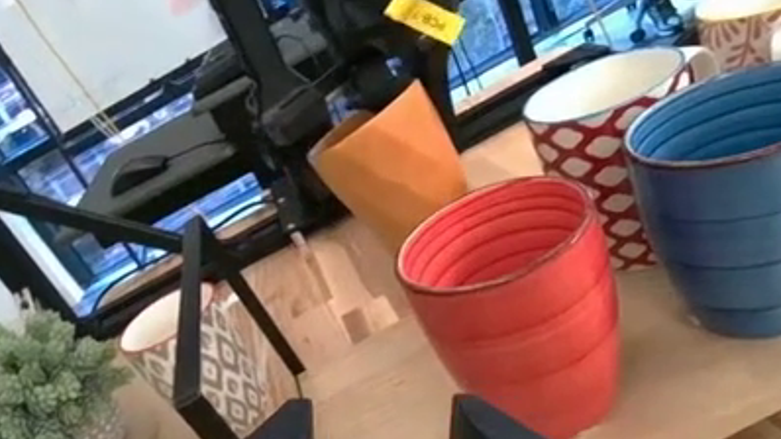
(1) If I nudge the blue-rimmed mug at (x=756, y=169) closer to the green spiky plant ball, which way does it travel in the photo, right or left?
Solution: left
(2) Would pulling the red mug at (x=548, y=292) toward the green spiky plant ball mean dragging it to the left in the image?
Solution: yes
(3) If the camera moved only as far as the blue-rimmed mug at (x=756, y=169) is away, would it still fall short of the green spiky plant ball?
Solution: yes
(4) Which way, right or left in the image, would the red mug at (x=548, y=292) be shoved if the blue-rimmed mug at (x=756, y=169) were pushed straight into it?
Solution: left
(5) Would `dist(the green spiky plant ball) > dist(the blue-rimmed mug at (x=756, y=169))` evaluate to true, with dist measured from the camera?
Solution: yes
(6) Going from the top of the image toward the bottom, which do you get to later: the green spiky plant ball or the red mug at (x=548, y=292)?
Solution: the green spiky plant ball
